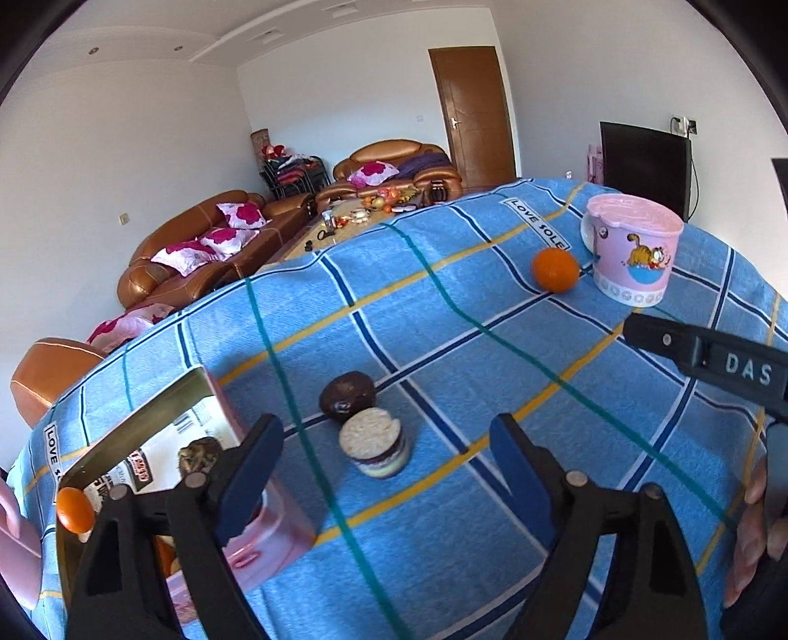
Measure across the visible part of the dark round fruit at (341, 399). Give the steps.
True size ≈ 3.8 cm
Edges: (321, 411), (373, 382)
Size in the image = sqrt((373 - 321)^2 + (411 - 382)^2) = 60 px
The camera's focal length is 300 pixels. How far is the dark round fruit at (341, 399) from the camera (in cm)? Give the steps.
Distance from the camera = focal length * true size / size in the image = 300 * 3.8 / 60 = 19.0 cm
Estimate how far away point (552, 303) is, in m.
0.238
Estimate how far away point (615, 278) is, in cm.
21.3
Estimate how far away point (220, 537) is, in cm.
5.4
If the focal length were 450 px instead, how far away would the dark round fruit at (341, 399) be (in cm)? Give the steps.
Distance from the camera = focal length * true size / size in the image = 450 * 3.8 / 60 = 28.5 cm
